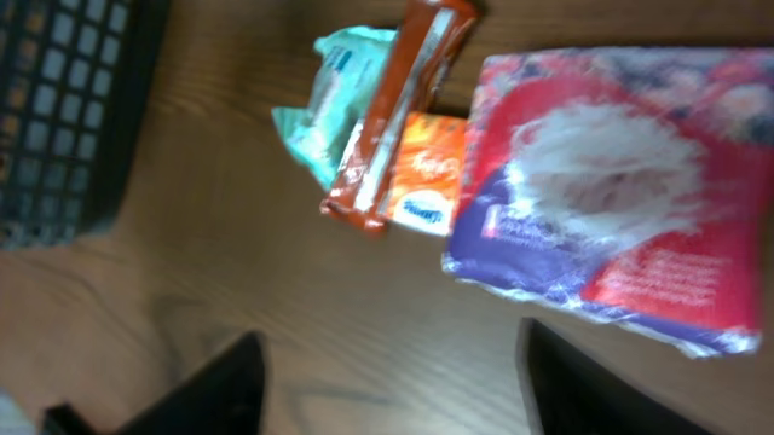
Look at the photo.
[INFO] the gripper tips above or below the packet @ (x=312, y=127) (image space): Below
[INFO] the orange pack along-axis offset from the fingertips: 16.5 centimeters
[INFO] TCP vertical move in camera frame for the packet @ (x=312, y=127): Up
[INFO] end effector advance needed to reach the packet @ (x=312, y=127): 20.9 centimeters
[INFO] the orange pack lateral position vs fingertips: Right: 2.8 centimeters
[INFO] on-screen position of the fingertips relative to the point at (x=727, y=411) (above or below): Above
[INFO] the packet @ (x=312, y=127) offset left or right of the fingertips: Left: 5.2 centimeters
